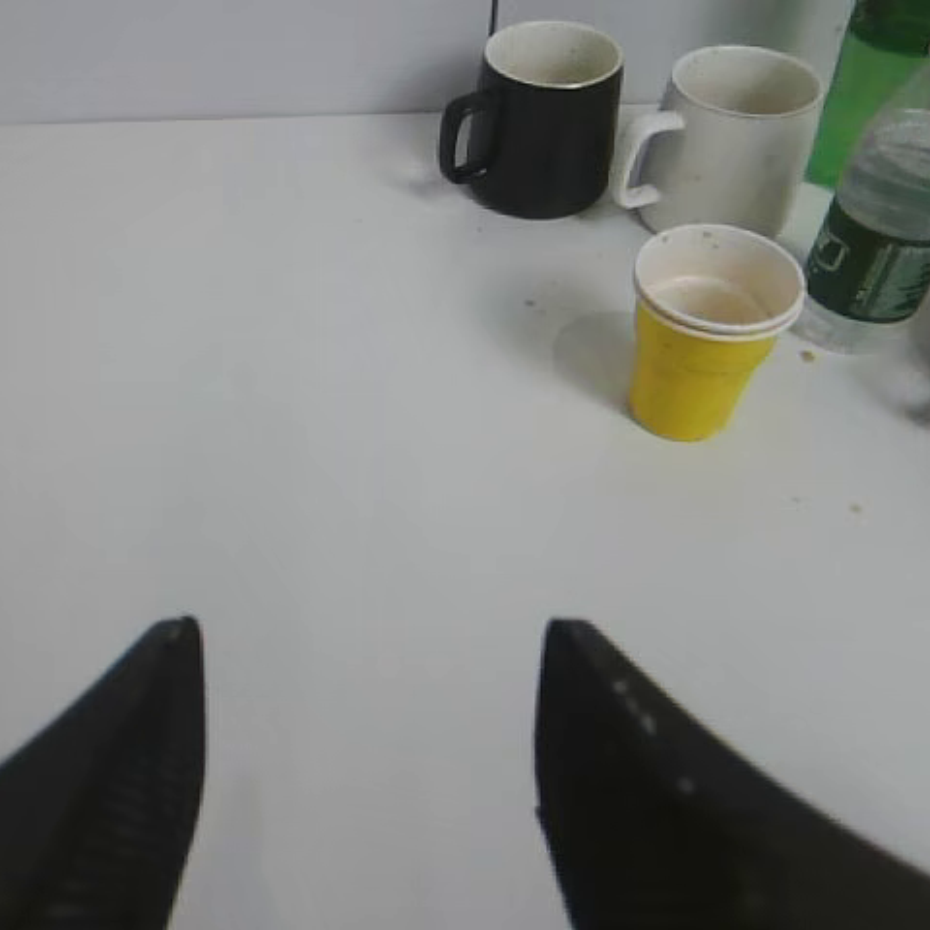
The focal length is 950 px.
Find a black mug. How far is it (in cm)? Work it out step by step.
Location: (541, 115)
Edge pixels: (445, 107), (614, 129)
Size in pixels = sqrt((614 - 445)^2 + (129 - 107)^2) = 170 px
Real size: about 10.3 cm
Distance = focal length * real size / size in pixels = 950 * 10.3 / 170 = 57.6 cm
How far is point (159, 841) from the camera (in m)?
0.096
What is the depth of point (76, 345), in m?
0.510
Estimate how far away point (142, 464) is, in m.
0.453
